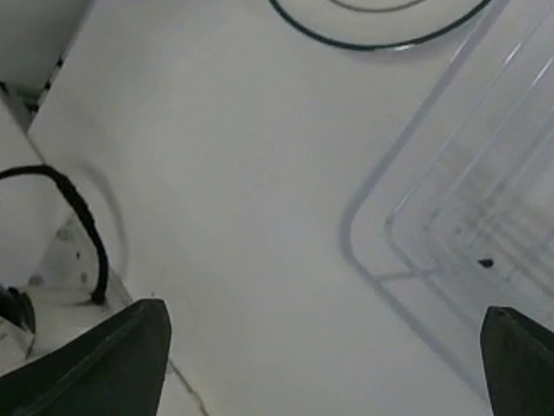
### Compare the depth of point <492, 113> and point <15, 155>; which is closer to the camera?
point <492, 113>

### Which one is farther, camera-wise: point <156, 344> or point <423, 88>?
point <423, 88>

### Which lies at the greater depth: point <254, 223> or point <116, 190>?
point <116, 190>

### Find the distance between point <423, 88> and point <116, 190>.
~310 mm

### Point <452, 151> — depth?
~406 mm

